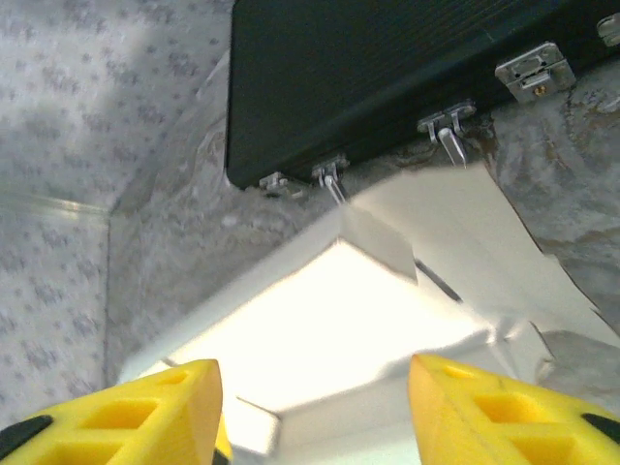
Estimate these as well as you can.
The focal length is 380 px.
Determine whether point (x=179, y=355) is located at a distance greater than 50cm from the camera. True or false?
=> False
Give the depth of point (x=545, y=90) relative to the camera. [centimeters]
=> Around 19.0cm
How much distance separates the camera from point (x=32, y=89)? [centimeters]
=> Around 54.0cm
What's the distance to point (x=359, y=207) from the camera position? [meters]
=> Around 0.151m
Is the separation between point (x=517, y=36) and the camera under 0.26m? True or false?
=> True
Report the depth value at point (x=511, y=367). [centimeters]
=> Around 20.1cm
